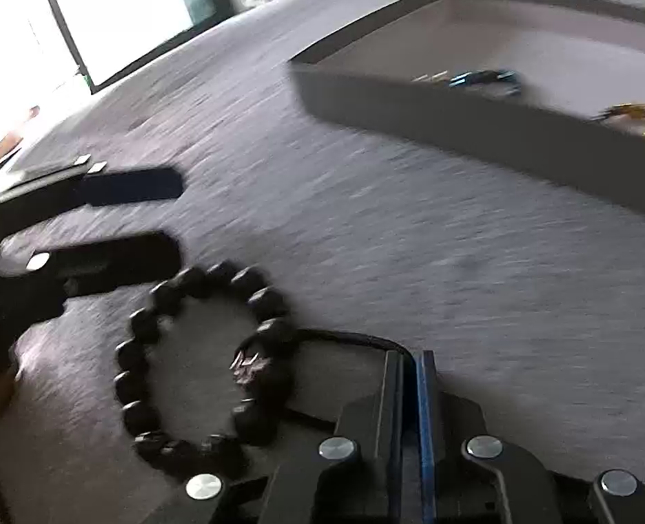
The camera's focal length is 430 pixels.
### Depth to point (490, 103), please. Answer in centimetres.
The camera is 15.3 centimetres from point (490, 103).

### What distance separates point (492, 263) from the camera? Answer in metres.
It's roughly 0.143 metres from the lens.

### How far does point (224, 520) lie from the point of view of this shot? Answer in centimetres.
It's about 6.5 centimetres away.

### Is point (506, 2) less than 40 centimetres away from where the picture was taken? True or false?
True

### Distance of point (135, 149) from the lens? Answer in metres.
Looks like 0.307 metres.

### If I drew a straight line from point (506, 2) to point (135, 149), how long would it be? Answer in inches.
That's roughly 12.5 inches.

